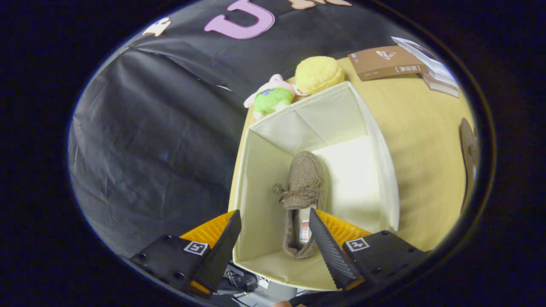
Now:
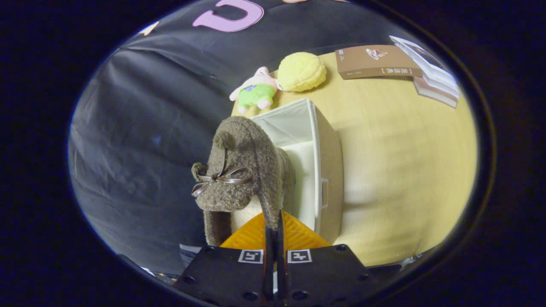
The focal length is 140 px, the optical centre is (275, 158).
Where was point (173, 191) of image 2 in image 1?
[179, 205]
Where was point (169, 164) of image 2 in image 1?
[176, 176]
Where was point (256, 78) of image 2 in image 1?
[271, 83]
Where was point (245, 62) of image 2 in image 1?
[256, 72]
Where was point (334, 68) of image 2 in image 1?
[350, 70]
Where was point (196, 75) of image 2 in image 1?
[207, 84]
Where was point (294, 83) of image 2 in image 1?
[315, 84]
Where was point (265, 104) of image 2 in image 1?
[284, 108]
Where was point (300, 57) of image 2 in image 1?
[318, 59]
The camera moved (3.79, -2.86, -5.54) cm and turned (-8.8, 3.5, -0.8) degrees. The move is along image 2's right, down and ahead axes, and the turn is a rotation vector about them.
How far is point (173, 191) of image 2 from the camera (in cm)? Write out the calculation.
In image 1: (179, 205)
Lens distortion: too large to triangulate
Estimated depth ≈ 62.8 cm
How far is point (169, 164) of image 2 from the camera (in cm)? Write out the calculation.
In image 1: (176, 176)
Lens distortion: too large to triangulate
Estimated depth ≈ 61.6 cm
